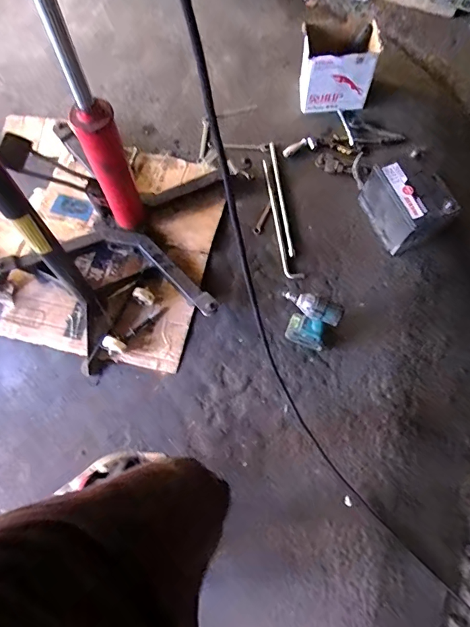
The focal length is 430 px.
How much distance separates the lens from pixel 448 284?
1564 mm

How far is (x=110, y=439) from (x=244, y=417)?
0.44m

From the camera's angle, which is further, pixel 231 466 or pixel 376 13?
pixel 376 13

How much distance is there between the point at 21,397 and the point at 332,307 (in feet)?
3.46

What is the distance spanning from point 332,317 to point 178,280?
1.935 feet

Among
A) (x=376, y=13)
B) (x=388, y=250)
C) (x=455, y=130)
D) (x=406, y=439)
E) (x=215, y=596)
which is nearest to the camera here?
(x=215, y=596)

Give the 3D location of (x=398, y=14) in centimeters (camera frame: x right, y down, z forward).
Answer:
(80.1, -146.0, 207.1)

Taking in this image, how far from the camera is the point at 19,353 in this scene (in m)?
1.45

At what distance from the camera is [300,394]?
4.571ft

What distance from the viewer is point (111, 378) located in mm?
1422

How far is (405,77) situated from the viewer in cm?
200.5

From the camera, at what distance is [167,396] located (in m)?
1.40

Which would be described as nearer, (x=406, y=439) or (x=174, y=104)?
(x=406, y=439)

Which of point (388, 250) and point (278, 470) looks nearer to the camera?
point (278, 470)

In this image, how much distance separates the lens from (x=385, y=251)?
1.56 meters

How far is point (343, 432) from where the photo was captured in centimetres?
135.9

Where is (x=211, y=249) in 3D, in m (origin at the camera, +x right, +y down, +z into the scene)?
(-0.089, -0.237, 1.574)

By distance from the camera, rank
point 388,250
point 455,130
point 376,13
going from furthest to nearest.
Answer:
point 376,13, point 455,130, point 388,250

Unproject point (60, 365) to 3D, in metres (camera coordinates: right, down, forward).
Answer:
(-0.599, 0.179, 1.445)

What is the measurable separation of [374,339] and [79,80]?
1.15 m

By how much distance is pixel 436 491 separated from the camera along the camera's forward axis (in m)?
1.36

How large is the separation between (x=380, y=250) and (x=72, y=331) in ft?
3.73

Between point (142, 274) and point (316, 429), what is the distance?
2.609 ft
